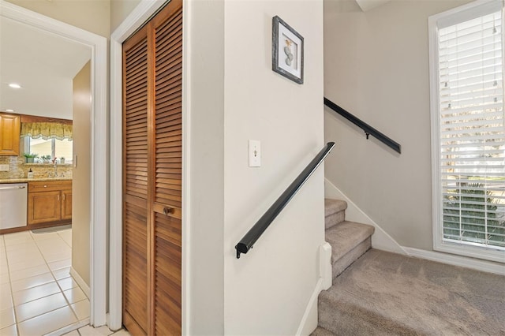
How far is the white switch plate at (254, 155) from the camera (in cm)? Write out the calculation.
Edge pixels: (254, 140), (254, 167)
Real span ≈ 11.4 cm
Span in pixels = 167 - 140 = 27 px
Focal length ≈ 230 px
Depth = focal length · real span / span in pixels = 230 · 11.4 / 27 = 97.1 cm
